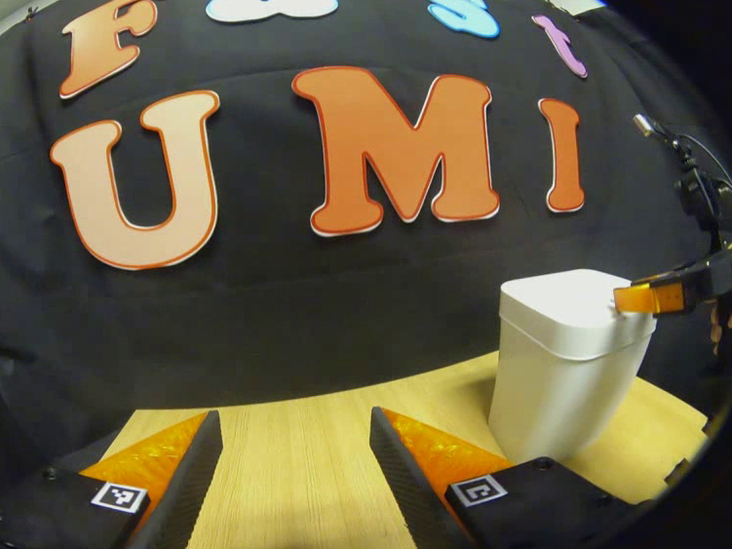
Estimate the distance between the camera and the surface at (128,270). (in centimetres) Answer in a sentence. The picture puts the surface at (128,270) at a depth of 38.4 centimetres.
Tell me the distance from the camera to the desk at (299,507). (in centimetres) Tell me briefly. The scene depth at the desk at (299,507) is 30.8 centimetres.
How far off is the black cloth wall at (271,332) from whoever took this picture? (in centimetres) Answer in a sentence. The distance between the lens and the black cloth wall at (271,332) is 48.6 centimetres.
